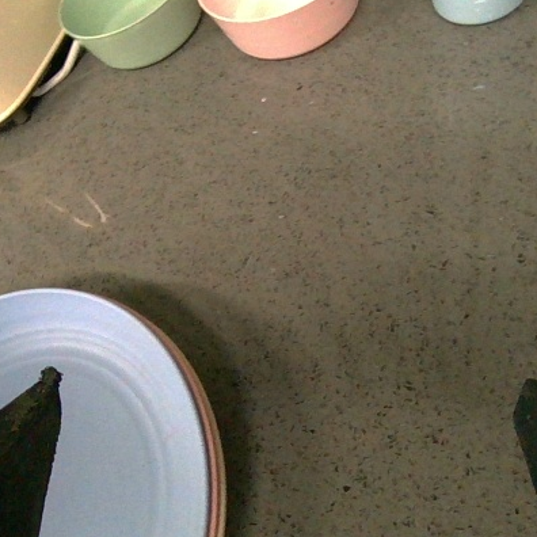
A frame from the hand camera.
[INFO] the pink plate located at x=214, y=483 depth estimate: 227 mm
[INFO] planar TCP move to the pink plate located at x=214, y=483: left: 18 mm, down: 121 mm
